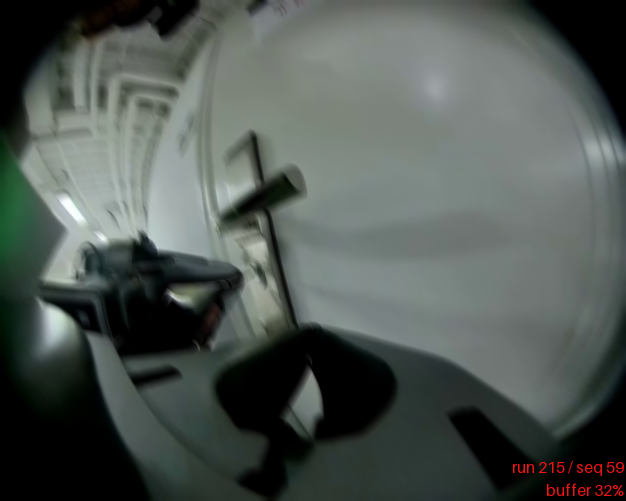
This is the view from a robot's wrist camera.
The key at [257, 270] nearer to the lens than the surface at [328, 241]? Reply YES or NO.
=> NO
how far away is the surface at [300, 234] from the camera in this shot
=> 171 mm
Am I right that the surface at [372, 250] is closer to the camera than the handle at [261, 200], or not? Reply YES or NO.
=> NO
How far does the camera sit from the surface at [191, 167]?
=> 324 mm
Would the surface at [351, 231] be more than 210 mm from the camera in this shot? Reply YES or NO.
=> NO
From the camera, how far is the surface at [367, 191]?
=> 127 mm
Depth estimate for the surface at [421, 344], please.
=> 126 mm
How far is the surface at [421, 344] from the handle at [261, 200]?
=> 214 mm
